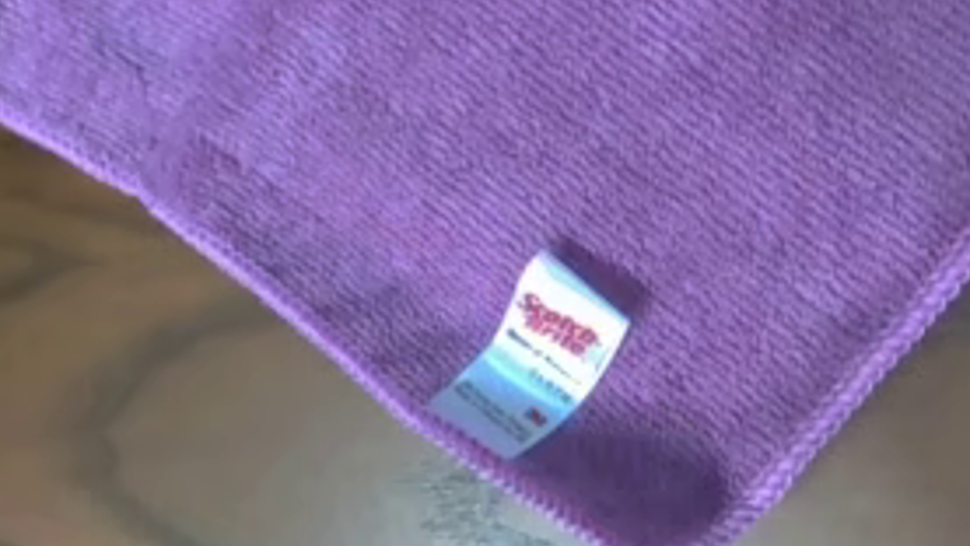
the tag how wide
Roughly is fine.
~20 millimeters

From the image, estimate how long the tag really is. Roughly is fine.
~34 millimeters

